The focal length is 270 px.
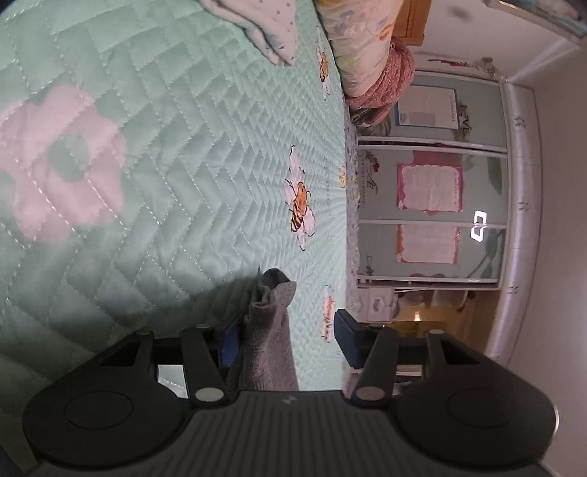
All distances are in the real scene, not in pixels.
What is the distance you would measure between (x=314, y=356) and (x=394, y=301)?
2313 millimetres

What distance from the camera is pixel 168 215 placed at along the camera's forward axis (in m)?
0.117

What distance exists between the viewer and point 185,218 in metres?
0.129

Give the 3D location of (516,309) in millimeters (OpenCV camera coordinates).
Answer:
(2408, 654, 2074)

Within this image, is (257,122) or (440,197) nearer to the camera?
(257,122)

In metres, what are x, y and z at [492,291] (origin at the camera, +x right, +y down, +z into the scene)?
(2.096, 0.449, 2.215)

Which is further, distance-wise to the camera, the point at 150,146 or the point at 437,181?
the point at 437,181

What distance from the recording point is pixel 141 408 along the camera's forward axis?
5.1cm

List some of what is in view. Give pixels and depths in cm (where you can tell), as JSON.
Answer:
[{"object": "pink knitted cloth", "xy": [388, 80], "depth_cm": 98.3}, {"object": "pale dotted cloth", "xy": [264, 26], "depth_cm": 16.2}, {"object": "green quilted bedspread", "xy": [176, 154], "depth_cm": 11.7}, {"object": "floral pillow", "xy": [352, 48], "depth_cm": 58.2}, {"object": "narrow grey garment", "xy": [273, 330]}]

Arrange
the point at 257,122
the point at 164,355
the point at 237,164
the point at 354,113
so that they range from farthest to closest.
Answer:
the point at 354,113, the point at 257,122, the point at 237,164, the point at 164,355

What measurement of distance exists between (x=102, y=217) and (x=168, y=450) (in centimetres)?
7.8

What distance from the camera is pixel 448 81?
1.867m

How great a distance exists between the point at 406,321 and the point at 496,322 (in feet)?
3.511

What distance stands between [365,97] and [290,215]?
100.7 cm

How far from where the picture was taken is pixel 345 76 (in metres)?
0.807

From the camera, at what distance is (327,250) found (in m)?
0.570

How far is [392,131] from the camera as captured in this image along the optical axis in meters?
2.170

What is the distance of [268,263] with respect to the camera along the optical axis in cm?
24.1
